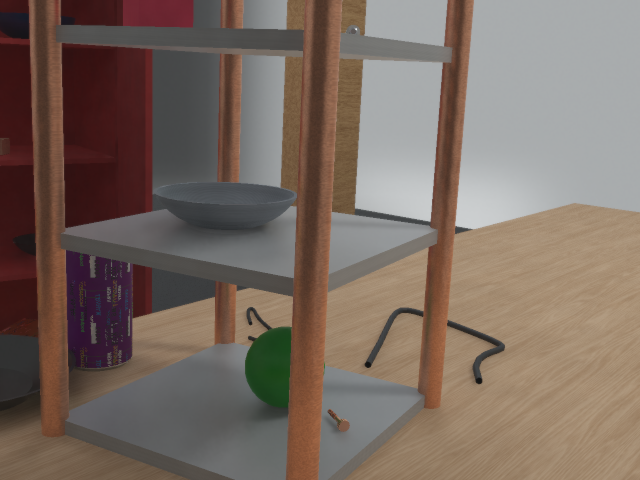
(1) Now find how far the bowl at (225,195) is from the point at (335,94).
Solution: about 10.2 inches
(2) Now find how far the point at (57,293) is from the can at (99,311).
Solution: about 5.6 inches
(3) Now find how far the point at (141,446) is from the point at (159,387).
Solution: about 4.3 inches
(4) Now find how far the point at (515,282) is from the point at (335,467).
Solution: about 25.8 inches
